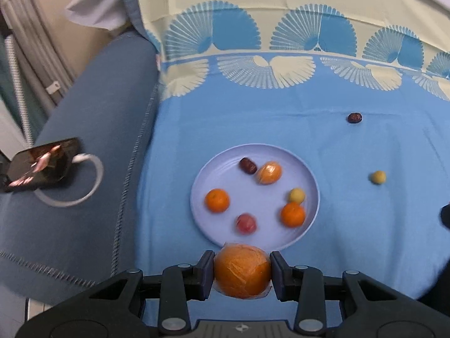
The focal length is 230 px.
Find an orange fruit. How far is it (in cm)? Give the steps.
Pixel: (216, 198)
Edge pixels: (204, 200), (229, 200)
Apparent size = 229 − 204 = 25 px
Real size ≈ 3.8 cm
Depth = focal length × real size ÷ apparent size = 230 × 3.8 ÷ 25 = 35.0 cm
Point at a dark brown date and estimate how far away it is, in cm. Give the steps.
Pixel: (248, 166)
Edge pixels: (240, 160), (255, 172)
Apparent size = √((255 − 240)² + (172 − 160)²) = 19 px
Real size ≈ 3.3 cm
Depth = focal length × real size ÷ apparent size = 230 × 3.3 ÷ 19 = 39.9 cm
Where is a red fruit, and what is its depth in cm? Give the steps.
Pixel: (246, 224)
Edge pixels: (246, 213), (246, 234)
Apparent size = 234 − 213 = 21 px
Real size ≈ 3.0 cm
Depth = focal length × real size ÷ apparent size = 230 × 3.0 ÷ 21 = 32.9 cm
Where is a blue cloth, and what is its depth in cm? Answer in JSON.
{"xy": [437, 149], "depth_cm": 40.1}
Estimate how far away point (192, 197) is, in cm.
35.4
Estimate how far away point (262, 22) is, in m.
0.495
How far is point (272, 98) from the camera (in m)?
0.503
